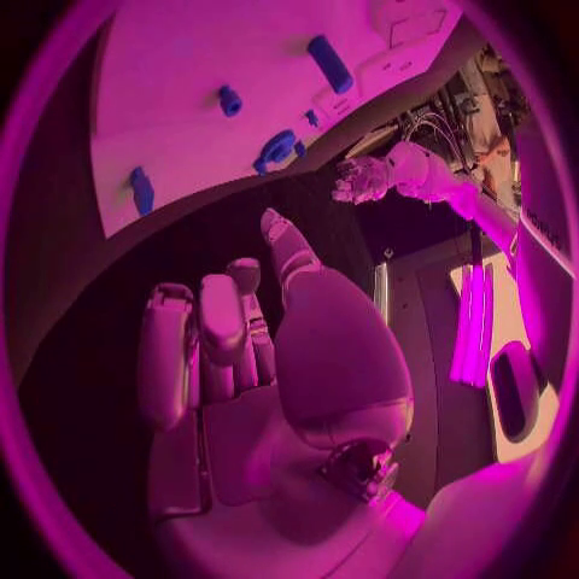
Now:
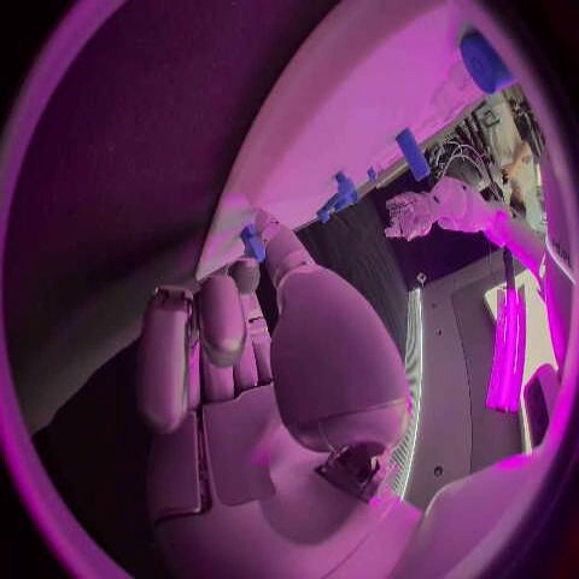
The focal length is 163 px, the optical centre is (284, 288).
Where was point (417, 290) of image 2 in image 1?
[384, 264]
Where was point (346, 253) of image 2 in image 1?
[310, 224]
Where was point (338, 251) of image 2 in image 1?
[300, 221]
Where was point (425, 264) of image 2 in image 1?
[392, 240]
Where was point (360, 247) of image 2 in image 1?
[324, 219]
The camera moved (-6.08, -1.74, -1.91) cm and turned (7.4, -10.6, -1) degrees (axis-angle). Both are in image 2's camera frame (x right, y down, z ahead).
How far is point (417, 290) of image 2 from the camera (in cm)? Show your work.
Match in image 1: (384, 264)
Lens distortion: too large to triangulate
Estimated depth ≈ 231.0 cm
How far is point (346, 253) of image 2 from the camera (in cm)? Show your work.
Match in image 1: (310, 224)
Lens distortion: too large to triangulate
Estimated depth ≈ 119.3 cm
